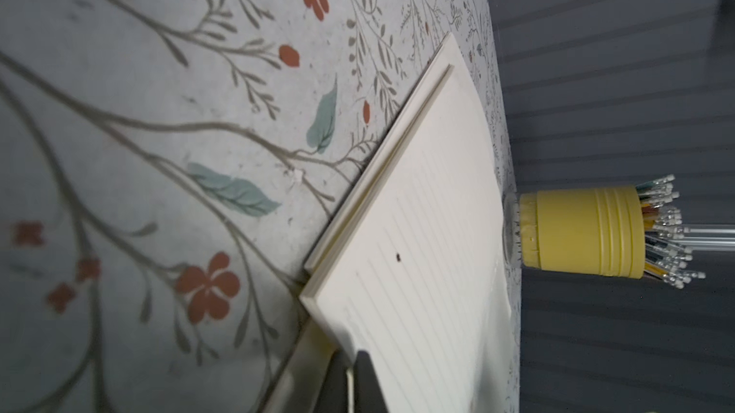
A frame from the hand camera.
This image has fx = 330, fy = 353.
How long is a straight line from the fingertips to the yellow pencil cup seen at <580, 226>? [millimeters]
That's about 441 millimeters.

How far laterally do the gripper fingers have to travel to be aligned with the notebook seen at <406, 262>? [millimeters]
Approximately 24 millimeters right.

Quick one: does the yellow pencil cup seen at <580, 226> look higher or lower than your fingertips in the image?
The yellow pencil cup seen at <580, 226> is higher in the image.

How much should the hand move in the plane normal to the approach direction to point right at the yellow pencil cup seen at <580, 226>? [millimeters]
You'd move 298 millimeters right and 147 millimeters down.

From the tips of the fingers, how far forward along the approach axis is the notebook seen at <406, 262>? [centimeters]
Close to 5 centimeters.

